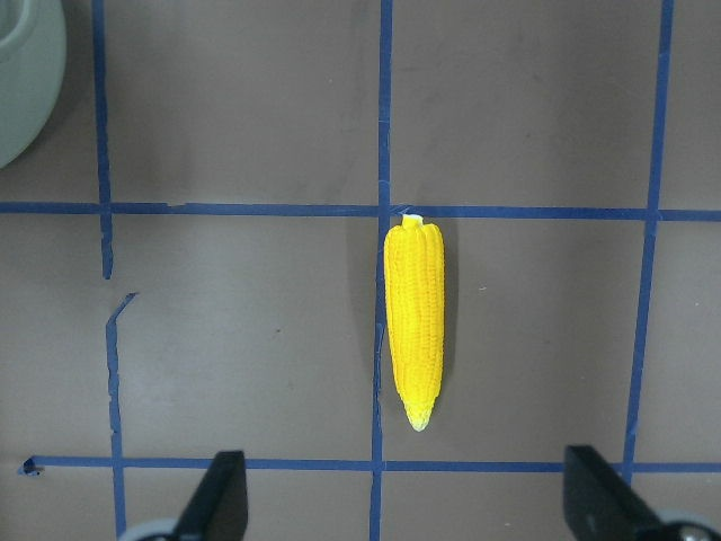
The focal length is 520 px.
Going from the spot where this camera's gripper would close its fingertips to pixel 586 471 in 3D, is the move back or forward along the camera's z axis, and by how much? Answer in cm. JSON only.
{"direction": "back", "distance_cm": 2.9}

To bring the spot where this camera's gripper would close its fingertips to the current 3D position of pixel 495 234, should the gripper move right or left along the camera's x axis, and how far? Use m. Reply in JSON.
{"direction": "right", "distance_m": 0.103}

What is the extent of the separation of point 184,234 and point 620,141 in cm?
39.0

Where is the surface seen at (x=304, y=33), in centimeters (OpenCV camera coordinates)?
(-5.3, -19.6, 43.7)

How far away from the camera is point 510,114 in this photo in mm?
448

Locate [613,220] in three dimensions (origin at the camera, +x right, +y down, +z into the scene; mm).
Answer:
(218, -41, 461)

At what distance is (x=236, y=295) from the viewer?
469 mm

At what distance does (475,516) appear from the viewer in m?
0.500

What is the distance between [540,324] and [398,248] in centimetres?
15.8

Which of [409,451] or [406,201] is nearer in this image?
[406,201]

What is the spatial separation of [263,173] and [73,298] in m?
0.206

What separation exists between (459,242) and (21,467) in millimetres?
462

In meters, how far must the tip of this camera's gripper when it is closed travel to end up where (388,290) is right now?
0.279

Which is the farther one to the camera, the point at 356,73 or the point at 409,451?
the point at 409,451

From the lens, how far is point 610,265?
1.532ft

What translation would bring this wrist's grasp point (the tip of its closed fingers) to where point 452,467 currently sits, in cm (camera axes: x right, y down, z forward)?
(7.0, 13.0, 33.4)

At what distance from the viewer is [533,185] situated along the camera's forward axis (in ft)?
1.498

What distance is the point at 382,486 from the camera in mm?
496

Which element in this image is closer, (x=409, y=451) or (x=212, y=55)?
(x=212, y=55)

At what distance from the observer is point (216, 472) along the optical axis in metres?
0.131

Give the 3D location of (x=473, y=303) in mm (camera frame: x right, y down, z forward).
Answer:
(96, 33, 472)

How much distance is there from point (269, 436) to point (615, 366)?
32.8 cm

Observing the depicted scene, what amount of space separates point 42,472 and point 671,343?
603 mm

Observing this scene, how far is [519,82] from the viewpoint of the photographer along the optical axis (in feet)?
1.456

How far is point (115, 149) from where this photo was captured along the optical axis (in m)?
0.449
